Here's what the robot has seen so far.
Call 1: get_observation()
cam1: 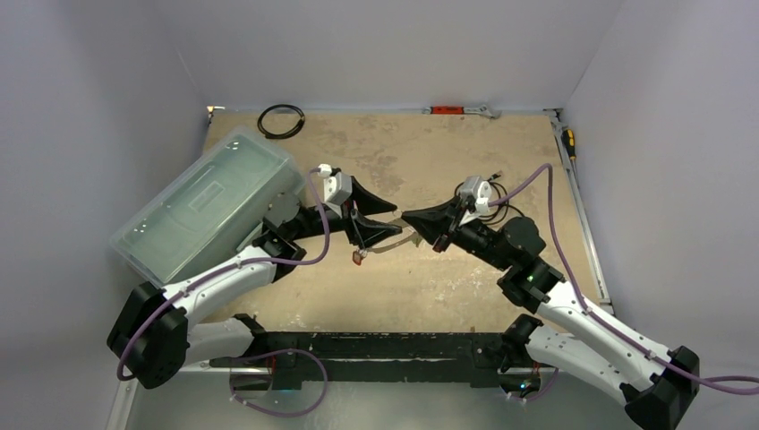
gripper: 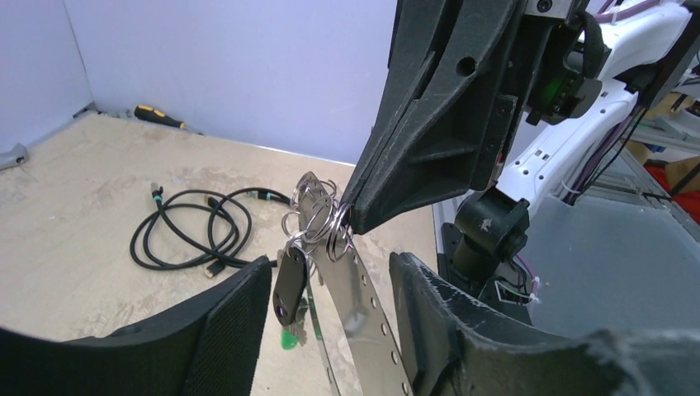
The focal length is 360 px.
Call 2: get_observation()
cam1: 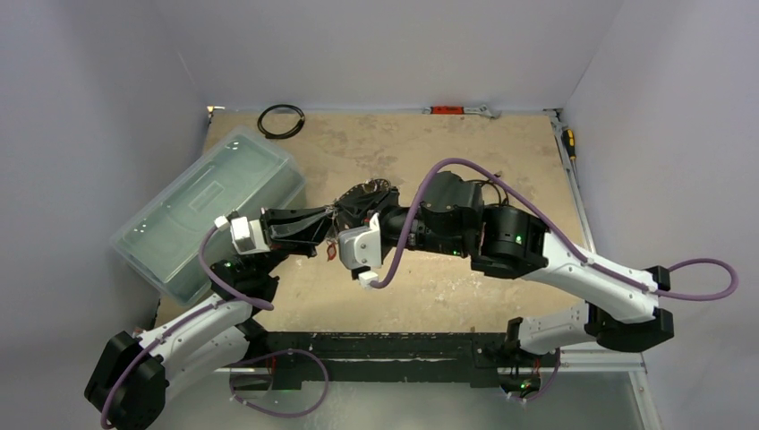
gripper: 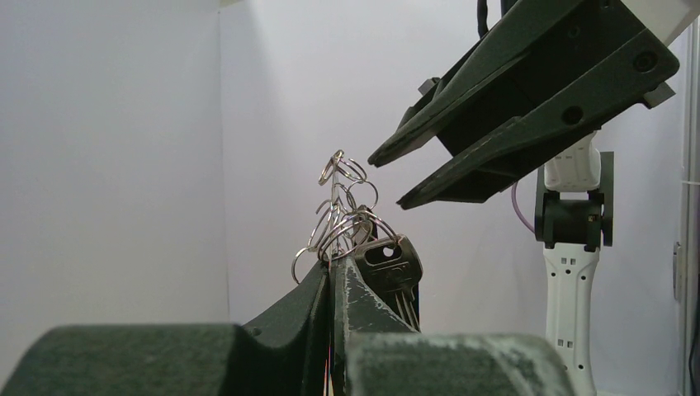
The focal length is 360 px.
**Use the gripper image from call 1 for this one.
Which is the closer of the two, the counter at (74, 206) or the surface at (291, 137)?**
the counter at (74, 206)

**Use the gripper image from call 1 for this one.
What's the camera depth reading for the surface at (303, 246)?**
5.5 inches

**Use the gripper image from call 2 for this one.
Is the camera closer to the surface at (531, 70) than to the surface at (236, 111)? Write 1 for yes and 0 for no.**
1

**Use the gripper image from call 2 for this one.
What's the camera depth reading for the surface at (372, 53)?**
32.3 inches

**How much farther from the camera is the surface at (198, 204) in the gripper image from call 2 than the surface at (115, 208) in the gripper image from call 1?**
14.8 inches

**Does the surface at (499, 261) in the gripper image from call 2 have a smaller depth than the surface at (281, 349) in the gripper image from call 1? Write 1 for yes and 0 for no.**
0

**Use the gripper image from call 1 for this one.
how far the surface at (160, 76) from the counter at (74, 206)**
13.1 inches

